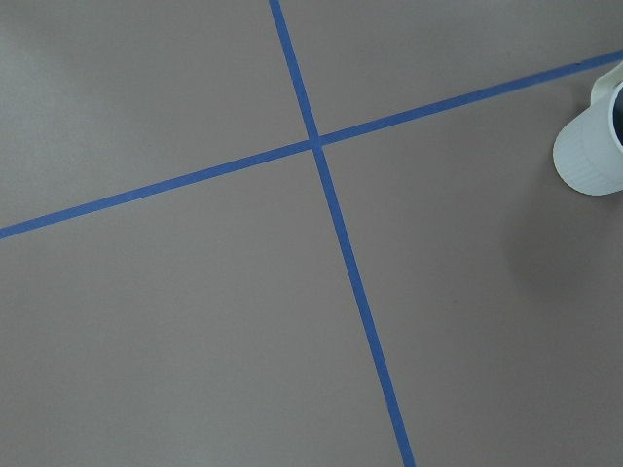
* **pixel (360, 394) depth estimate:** 42.0 centimeters
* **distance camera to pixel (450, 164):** 43.6 centimeters
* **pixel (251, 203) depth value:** 44.1 centimeters
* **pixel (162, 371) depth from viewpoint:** 42.9 centimeters
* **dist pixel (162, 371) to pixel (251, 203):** 18.0 centimeters
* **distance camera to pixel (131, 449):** 42.4 centimeters
